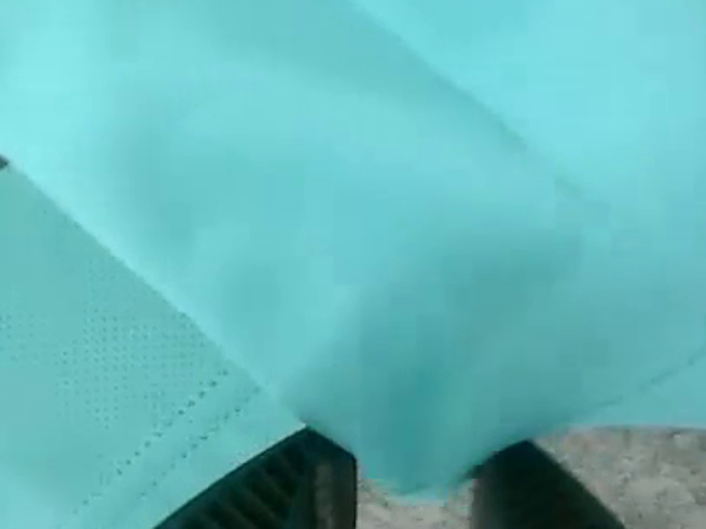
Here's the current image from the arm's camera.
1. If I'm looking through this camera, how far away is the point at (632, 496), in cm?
13.8
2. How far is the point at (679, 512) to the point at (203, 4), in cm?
11.6
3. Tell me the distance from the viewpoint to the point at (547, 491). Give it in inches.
4.2
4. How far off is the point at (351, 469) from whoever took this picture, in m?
0.121
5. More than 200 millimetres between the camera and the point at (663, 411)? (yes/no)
no
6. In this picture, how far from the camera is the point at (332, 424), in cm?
12.0
